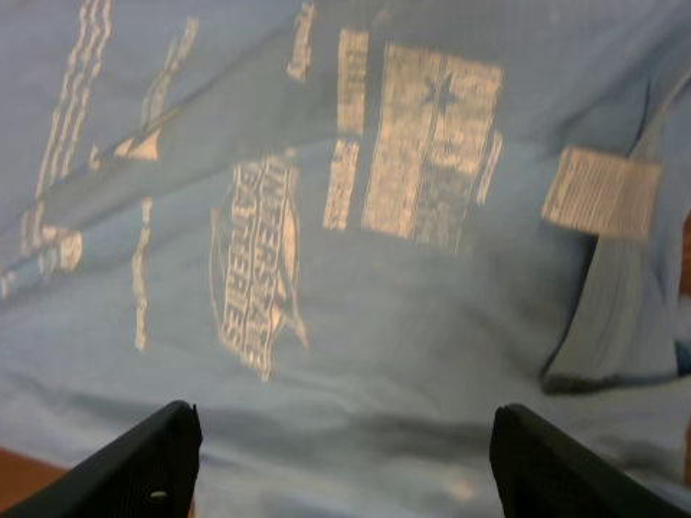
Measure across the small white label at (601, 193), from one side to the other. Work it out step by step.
Real span ≈ 3.2 cm
Edges: (593, 232), (609, 156)
Span in pixels = √((609 − 593)² + (232 − 156)²) = 78 px
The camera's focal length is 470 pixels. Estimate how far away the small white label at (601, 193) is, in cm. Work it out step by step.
Distance = focal length × real span / span in pixels = 470 × 3.2 / 78 = 19.3 cm
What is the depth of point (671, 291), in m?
0.190
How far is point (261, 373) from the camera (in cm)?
25.6
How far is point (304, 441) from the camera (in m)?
0.251
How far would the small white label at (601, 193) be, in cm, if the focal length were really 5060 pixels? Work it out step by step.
Distance = focal length × real span / span in pixels = 5060 × 3.2 / 78 = 207.6 cm
